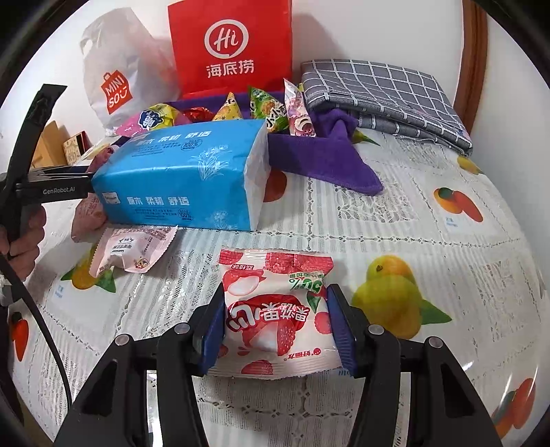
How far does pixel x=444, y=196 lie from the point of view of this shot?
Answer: 18.9 cm
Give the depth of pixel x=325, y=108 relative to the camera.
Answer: 26.5 cm
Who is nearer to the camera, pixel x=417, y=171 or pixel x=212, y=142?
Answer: Pixel x=212, y=142
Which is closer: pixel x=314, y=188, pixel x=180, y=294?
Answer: Pixel x=180, y=294
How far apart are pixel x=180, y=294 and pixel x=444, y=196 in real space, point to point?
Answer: 28.0 cm
